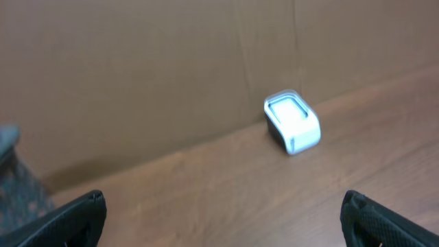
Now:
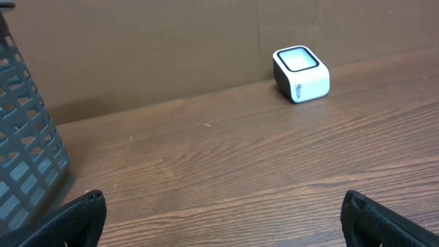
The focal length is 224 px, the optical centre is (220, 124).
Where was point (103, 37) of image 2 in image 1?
[96, 106]
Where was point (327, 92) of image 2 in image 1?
[319, 141]
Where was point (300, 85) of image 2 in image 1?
[293, 140]
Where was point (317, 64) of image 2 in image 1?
[306, 115]
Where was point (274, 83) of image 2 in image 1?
[267, 127]
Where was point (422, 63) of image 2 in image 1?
[400, 96]
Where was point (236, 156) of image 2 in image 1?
[245, 228]
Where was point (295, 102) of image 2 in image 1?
[290, 155]
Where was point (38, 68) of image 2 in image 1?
[33, 143]
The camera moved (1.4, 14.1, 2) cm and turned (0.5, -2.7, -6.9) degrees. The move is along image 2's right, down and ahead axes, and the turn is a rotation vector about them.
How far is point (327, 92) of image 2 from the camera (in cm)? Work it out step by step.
In image 1: (319, 141)
Lens distortion: small
Without the rotation = (319, 141) rotated by (-0.5, 2.7, 6.9) degrees = (329, 156)
Shift in y = 156 - 92 = 64 px
Pixels from centre = 156 - 124 = 32 px
Depth = (focal length × move down - pixels from centre × move ahead) / shift = (224 × 14.1 - 32 × 2) / 64 = (3158.4 - 64) / 64 = 3094.4 / 64 = 48.4 cm
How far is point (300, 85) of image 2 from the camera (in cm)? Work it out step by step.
In image 1: (293, 140)
Lens distortion: small
Without the rotation = (293, 140) rotated by (-0.5, 2.7, 6.9) degrees = (302, 152)
Shift in y = 152 - 85 = 67 px
Pixels from centre = 152 - 124 = 28 px
Depth = (focal length × move down - pixels from centre × move ahead) / shift = (224 × 14.1 - 28 × 2) / 67 = (3158.4 - 56) / 67 = 3102.4 / 67 = 46.3 cm
